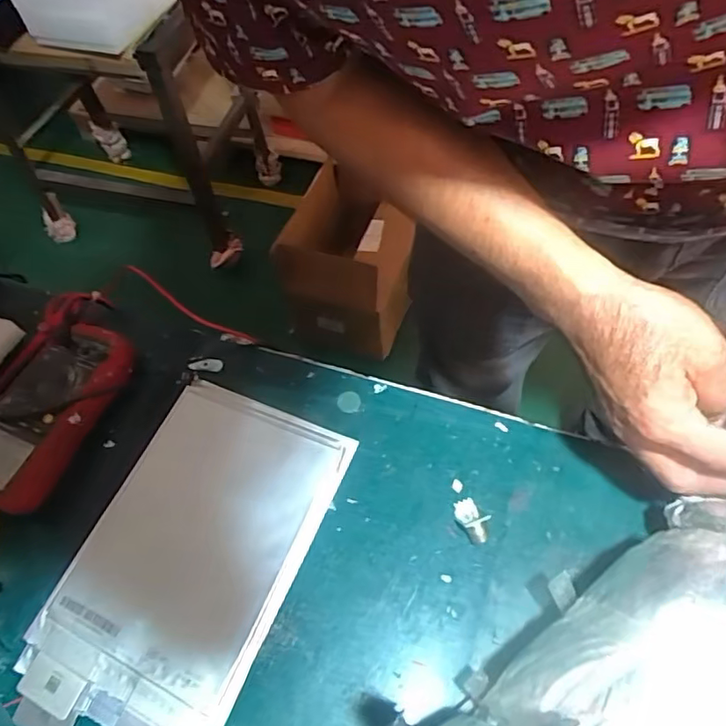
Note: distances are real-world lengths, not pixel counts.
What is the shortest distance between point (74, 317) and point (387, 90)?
35.9 cm

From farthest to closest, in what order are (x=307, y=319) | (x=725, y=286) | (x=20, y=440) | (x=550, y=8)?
(x=307, y=319) > (x=725, y=286) > (x=20, y=440) > (x=550, y=8)

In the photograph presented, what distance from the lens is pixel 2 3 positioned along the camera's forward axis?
1210 mm

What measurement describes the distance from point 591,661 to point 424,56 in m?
0.301

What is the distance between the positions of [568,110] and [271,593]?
347 mm

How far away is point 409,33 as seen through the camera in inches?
9.68

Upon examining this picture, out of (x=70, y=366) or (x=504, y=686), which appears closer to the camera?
(x=504, y=686)

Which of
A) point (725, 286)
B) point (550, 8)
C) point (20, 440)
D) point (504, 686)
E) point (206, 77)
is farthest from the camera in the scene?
point (206, 77)

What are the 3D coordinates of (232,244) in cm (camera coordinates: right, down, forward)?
(-36.9, -33.0, 156.5)

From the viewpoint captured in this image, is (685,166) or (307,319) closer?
(685,166)

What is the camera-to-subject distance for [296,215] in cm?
127.7

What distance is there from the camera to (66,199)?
1854mm

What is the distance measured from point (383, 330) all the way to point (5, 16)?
3.570 feet

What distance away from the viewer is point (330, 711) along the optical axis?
374mm

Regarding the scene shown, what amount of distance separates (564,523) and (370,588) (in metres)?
0.152

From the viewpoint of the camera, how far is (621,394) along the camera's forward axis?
1.150ft

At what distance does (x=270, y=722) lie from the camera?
371mm

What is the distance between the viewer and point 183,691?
360 mm

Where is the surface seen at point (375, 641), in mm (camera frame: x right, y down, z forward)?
(8, 195, 398)

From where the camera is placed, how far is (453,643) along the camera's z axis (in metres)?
0.396

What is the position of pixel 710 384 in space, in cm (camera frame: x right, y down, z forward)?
(19.5, 1.3, 34.1)

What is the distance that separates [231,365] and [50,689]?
287 millimetres

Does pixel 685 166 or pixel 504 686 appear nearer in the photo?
pixel 685 166
